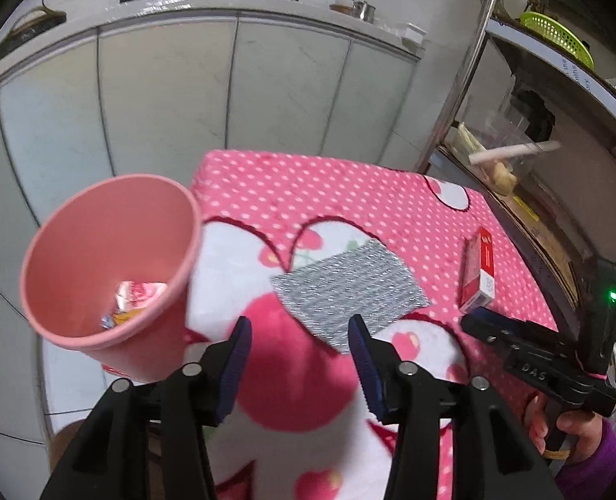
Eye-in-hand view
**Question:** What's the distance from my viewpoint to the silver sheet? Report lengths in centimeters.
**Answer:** 21.7 centimeters

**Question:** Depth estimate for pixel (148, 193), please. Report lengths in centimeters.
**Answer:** 26.1 centimeters

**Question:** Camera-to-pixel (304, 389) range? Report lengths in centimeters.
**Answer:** 15.3 centimeters

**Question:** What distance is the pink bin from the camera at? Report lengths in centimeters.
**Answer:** 29.3 centimeters

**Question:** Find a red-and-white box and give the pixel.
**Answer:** (478, 273)

